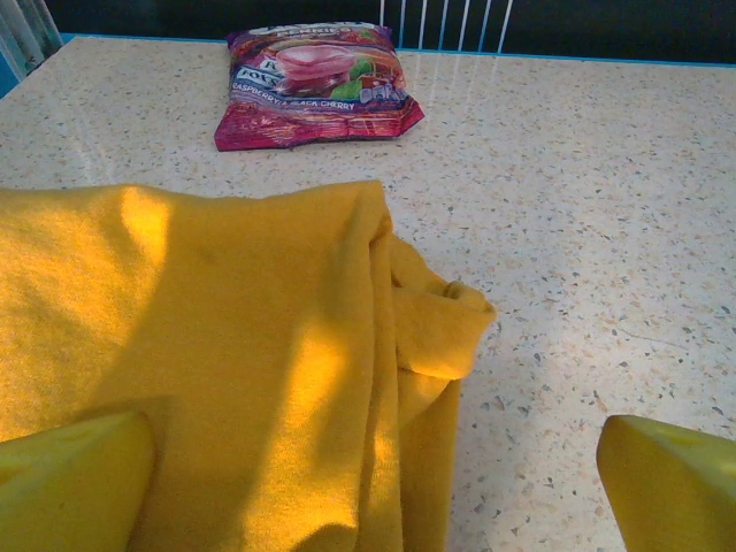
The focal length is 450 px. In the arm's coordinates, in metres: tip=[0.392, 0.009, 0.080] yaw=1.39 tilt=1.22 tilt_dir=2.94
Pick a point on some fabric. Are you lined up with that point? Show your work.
Fabric: at (290, 345)
Where the gripper would land if it went straight down: (372, 452)
Gap right in the image ≈ -0.020 m
Gap up in the image ≈ 0.020 m
Image right, in the arm's axes = (cos(yaw), sin(yaw)) = (cos(1.39), sin(1.39)) = (0.180, 0.984)
Image up, in the arm's axes = (-sin(yaw), cos(yaw)) = (-0.984, 0.180)
Move = gap right × image right + gap up × image up = -0.020 × (0.180, 0.984) + 0.020 × (-0.984, 0.180) = (-0.023, -0.016) m
New position = tip + move = (0.392, 0.009) + (-0.023, -0.016) = (0.369, -0.007) m
Distance to move = √((-0.023)² + (-0.016)²) = 0.028 m
Lined up (within 0.02 m)? 0.028 ≥ 0.02, so no
